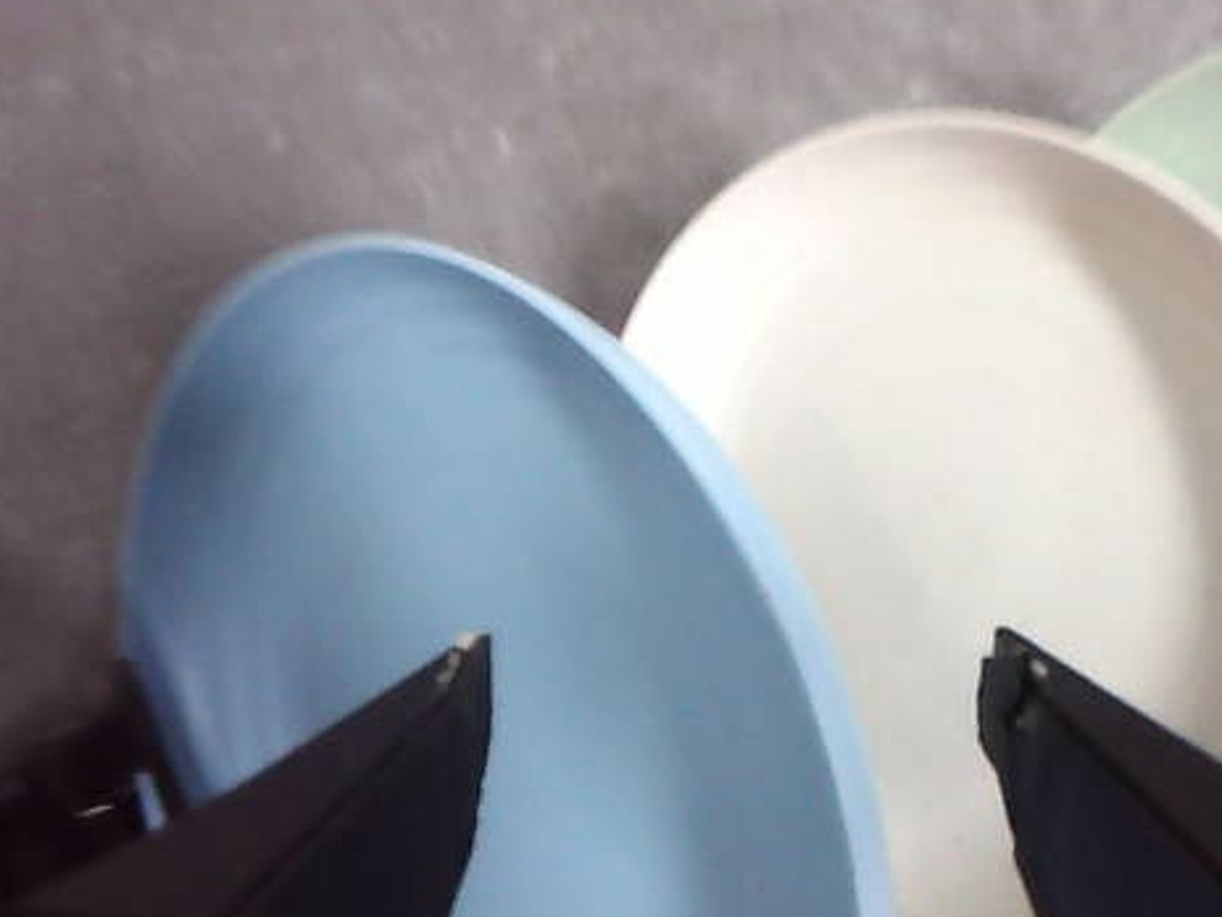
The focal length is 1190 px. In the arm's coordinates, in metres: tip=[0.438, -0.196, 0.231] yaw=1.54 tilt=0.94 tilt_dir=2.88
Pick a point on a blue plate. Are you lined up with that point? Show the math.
Blue plate: pixel (406, 565)
Going straight down, the gripper lands at: (567, 869)
Offset right in the picture ≈ -0.037 m
Offset up in the picture ≈ 0.057 m
Picture right, in the arm's axes = (cos(yaw), sin(yaw)) = (cos(1.54), sin(1.54)) = (0.031, 1.000)
Picture up, in the arm's axes = (-sin(yaw), cos(yaw)) = (-1.000, 0.031)
Move = offset right × picture right + offset up × picture up = -0.037 × (0.031, 1.000) + 0.057 × (-1.000, 0.031) = (-0.058, -0.035) m
Target = tip + move = (0.438, -0.196) + (-0.058, -0.035) = (0.380, -0.231) m
Length of the move = √((-0.058)² + (-0.035)²) = 0.068 m
Lined up (within 0.02 m)? 0.068 ≥ 0.02, so no
